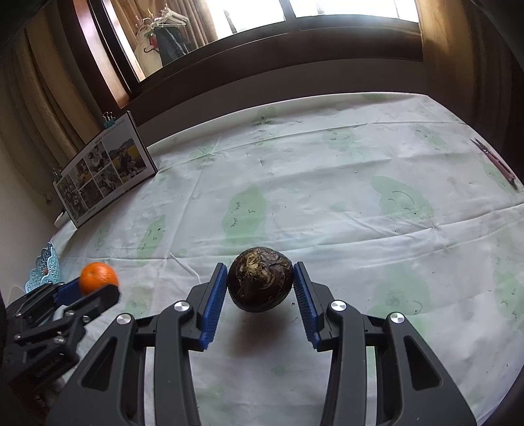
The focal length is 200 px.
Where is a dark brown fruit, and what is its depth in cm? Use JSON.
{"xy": [260, 279], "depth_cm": 10.8}
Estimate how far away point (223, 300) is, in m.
0.105
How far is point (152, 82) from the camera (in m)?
0.619
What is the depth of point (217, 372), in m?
0.104
